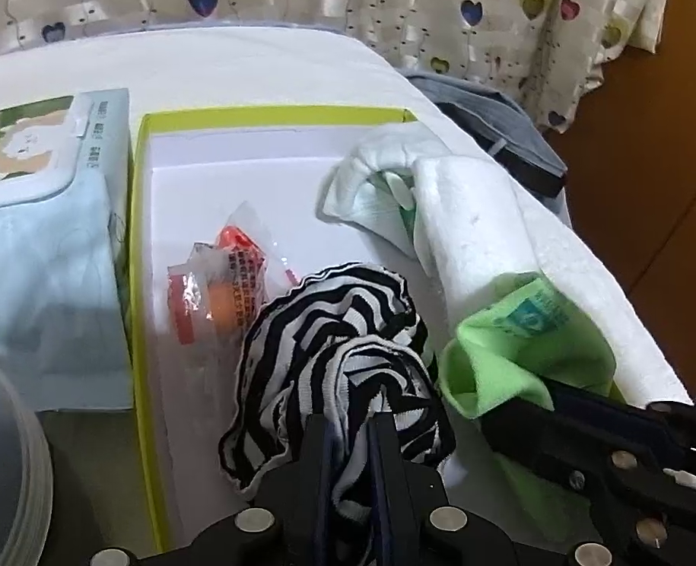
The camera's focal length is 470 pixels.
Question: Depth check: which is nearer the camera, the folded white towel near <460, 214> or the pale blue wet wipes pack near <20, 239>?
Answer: That's the pale blue wet wipes pack.

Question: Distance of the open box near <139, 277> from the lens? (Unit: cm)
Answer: About 15.2 centimeters from the camera.

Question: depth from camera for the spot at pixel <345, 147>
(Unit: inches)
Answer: Its depth is about 10.4 inches.

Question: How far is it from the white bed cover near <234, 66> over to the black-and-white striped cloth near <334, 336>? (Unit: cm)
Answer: It comes to 30.0 centimeters.

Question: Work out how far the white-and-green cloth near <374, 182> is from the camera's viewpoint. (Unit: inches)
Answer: I'd estimate 7.8 inches.

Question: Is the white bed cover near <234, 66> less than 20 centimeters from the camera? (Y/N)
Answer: N

